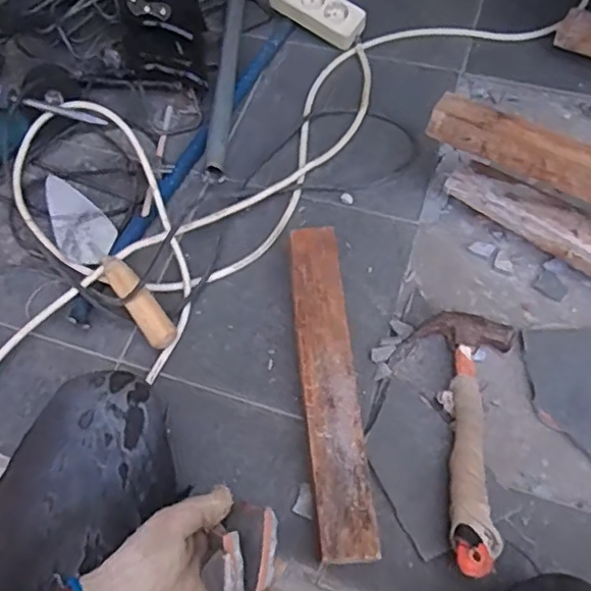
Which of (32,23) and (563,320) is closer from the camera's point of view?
(563,320)

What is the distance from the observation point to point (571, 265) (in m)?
0.76

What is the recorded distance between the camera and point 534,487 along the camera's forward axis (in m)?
0.67

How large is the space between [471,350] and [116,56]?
64.1 centimetres

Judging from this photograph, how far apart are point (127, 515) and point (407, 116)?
647mm

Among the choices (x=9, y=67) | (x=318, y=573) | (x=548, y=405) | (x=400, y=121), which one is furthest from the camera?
(x=9, y=67)

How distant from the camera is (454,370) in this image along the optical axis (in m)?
0.71

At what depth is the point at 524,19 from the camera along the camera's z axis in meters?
0.97

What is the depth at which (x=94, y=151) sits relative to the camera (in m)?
0.89

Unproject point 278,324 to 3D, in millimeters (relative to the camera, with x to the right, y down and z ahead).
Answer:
(-21, 35, 759)

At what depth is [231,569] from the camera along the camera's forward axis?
49.6 cm

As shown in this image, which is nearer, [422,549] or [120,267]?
[422,549]

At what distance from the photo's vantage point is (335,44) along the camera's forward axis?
952 mm

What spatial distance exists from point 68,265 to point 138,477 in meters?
0.33

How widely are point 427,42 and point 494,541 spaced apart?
72.9 centimetres

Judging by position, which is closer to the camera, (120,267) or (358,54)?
(120,267)

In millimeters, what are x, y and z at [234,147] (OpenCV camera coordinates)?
(-88, -213, 880)

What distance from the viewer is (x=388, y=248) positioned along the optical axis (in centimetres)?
80.5

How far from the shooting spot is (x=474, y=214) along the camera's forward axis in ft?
2.73

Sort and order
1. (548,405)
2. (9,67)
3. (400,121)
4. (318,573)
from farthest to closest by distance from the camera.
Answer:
(9,67)
(400,121)
(548,405)
(318,573)

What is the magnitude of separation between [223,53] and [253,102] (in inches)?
3.51

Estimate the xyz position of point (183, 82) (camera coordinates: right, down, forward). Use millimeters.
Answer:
(-168, -322, 917)

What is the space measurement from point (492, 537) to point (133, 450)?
0.34m
